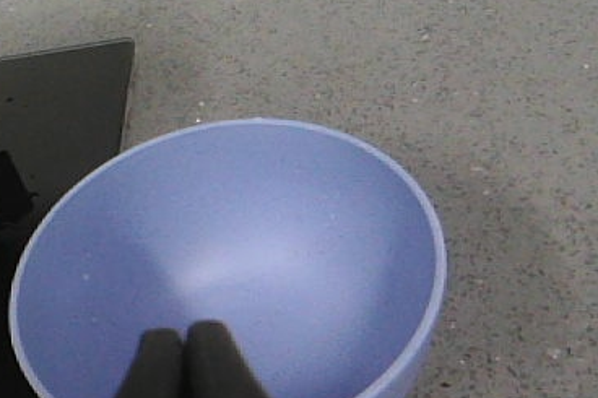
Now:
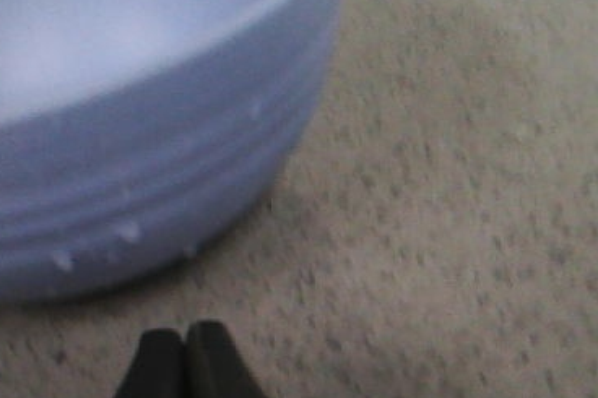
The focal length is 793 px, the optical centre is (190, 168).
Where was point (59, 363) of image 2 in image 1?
out of view
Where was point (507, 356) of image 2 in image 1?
out of view
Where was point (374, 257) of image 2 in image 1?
out of view
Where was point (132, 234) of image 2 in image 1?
out of view
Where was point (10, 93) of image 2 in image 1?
[181, 276]
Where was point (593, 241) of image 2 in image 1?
out of view
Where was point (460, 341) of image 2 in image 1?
out of view
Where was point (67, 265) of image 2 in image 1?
out of view
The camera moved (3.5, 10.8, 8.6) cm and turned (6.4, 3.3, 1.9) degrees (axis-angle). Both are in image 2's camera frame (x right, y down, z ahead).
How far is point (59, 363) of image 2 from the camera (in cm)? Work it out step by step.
In image 1: out of view, so can't triangulate
Depth by eye ≈ 17.7 cm
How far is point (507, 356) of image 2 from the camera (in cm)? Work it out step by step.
In image 1: out of view, so can't triangulate
Depth by eye ≈ 15.6 cm
